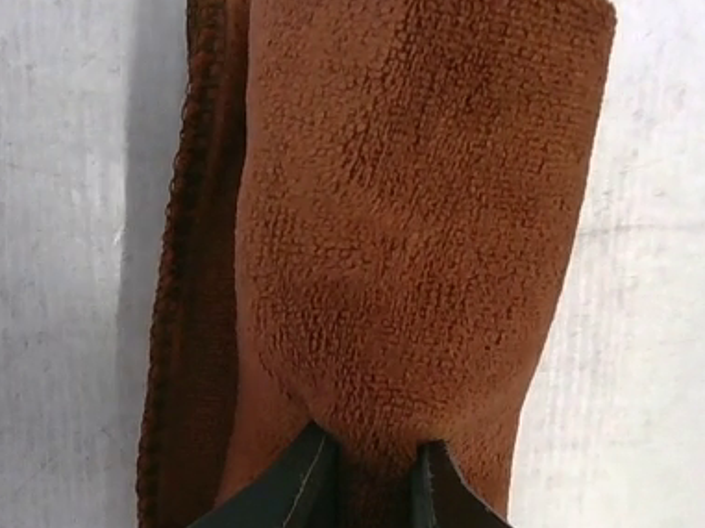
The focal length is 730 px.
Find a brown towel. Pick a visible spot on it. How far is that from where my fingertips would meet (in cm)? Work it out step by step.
Where the fingertips would meet: at (373, 442), depth ~ 14.9 cm
Brown towel: at (374, 219), depth ~ 11.9 cm
Forward = object depth - fingertip depth = 11.9 - 14.9 = -3.0 cm
Right of the fingertips ~ 0.1 cm
Down from the fingertips ~ -4.0 cm
Total distance = sqrt(forward**2 + right**2 + down**2) = sqrt((-3.0)**2 + 0.1**2 + (-4.0)**2) = 5.0 cm
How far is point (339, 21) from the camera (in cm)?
11.3
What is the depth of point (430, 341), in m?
0.124
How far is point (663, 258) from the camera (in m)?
0.239
